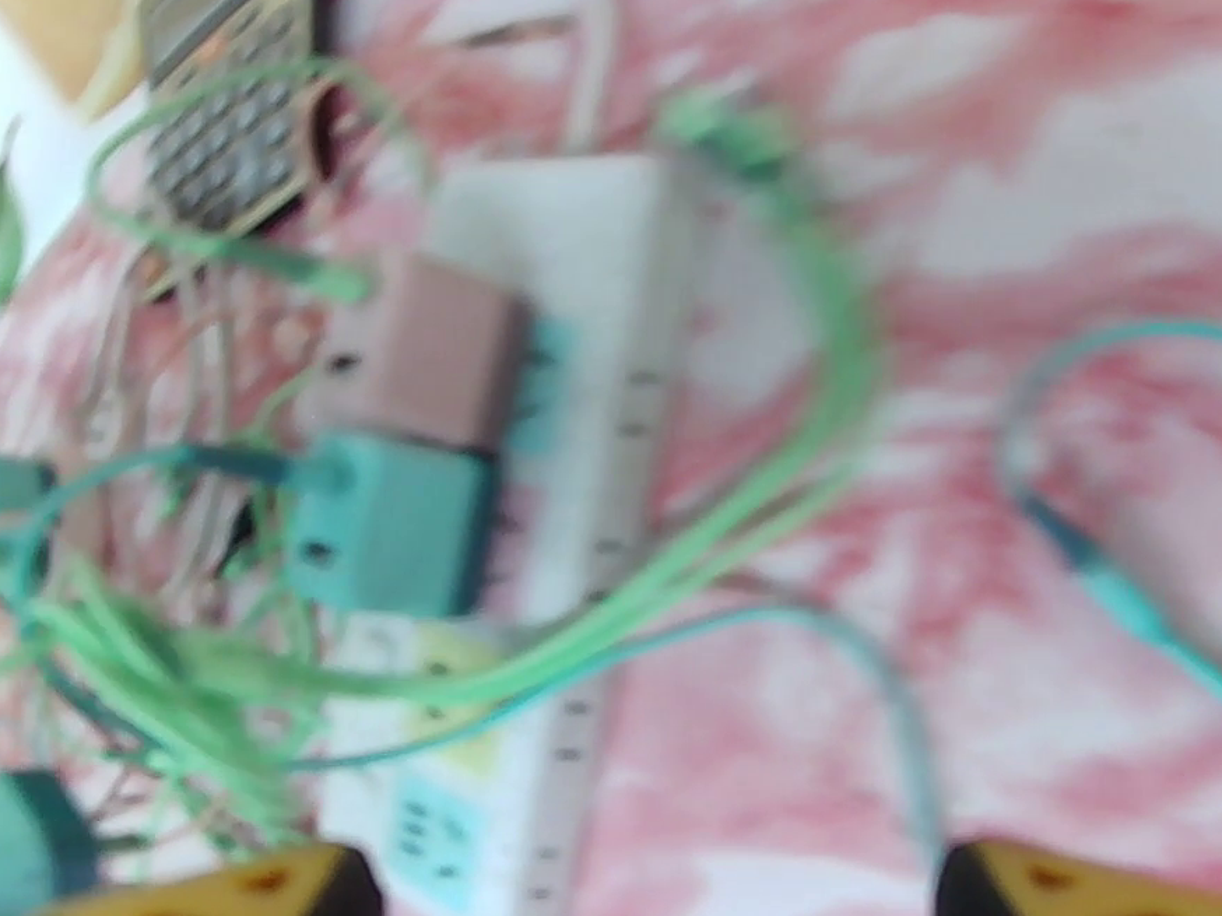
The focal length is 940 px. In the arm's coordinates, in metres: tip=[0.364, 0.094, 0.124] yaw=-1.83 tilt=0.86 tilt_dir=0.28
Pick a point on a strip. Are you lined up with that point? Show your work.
Strip: at (603, 441)
Where the gripper would land if lowered vertically: (953, 773)
Offset right in the picture ≈ -0.073 m
Offset up in the picture ≈ 0.080 m
Picture right, in the arm's axes = (cos(yaw), sin(yaw)) = (cos(-1.83), sin(-1.83)) = (-0.256, -0.967)
Picture up, in the arm's axes = (-sin(yaw), cos(yaw)) = (0.967, -0.256)
Move = offset right × picture right + offset up × picture up = -0.073 × (-0.256, -0.967) + 0.080 × (0.967, -0.256) = (0.096, 0.050) m
Goal = tip + move = (0.364, 0.094) + (0.096, 0.050) = (0.460, 0.144) m
Distance to move = √(0.096² + 0.050²) = 0.108 m
Lined up (within 0.02 m)? 0.108 ≥ 0.02, so no
